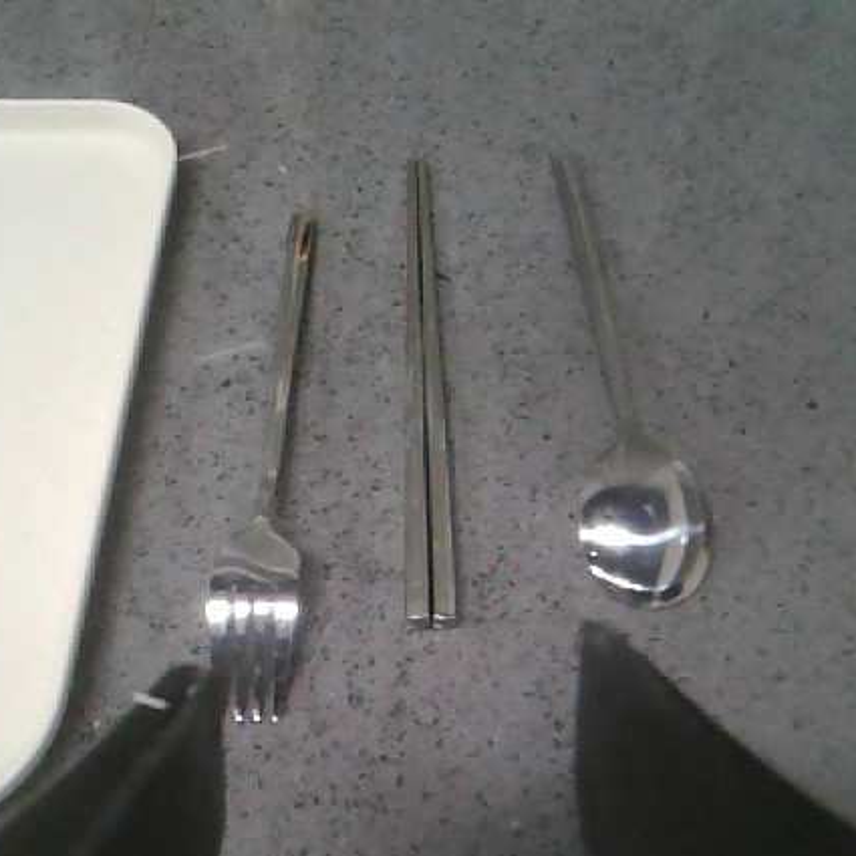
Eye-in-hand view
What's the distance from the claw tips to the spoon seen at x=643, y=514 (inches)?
roughly 7.3 inches
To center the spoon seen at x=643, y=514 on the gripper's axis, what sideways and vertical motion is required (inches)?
right by 2.8 inches, then down by 1.8 inches
